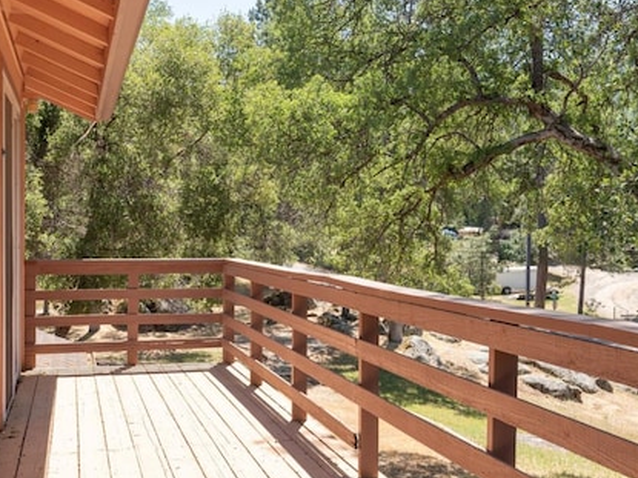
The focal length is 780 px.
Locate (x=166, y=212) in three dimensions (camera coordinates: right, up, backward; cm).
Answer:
(-264, 45, -1341)

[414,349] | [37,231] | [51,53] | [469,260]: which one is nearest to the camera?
[51,53]

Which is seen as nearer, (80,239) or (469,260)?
(80,239)

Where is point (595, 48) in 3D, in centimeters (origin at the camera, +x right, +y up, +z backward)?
(268, 185, -760)

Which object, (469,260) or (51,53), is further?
(469,260)

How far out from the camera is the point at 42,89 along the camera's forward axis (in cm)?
680

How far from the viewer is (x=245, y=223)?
49.1ft

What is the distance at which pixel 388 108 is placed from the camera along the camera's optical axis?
9.34 metres

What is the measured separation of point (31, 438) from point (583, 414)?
1341cm

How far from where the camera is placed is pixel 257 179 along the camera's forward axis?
1444 centimetres

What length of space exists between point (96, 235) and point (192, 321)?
6.60 m

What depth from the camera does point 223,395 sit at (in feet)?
19.1

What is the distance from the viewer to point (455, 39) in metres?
8.90

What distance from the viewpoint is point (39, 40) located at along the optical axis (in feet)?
17.1

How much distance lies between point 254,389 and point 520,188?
572 cm

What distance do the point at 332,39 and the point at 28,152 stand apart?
6.37 m

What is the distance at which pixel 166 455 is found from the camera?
14.0 feet

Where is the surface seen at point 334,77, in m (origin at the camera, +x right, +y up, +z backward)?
(0.24, 2.56, -12.36)

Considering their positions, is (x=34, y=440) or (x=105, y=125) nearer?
(x=34, y=440)

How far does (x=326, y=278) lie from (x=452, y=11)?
5940 millimetres

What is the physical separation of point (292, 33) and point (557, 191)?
578 cm

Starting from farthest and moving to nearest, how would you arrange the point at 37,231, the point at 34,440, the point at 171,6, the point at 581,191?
the point at 171,6 → the point at 37,231 → the point at 581,191 → the point at 34,440

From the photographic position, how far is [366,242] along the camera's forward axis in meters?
10.9
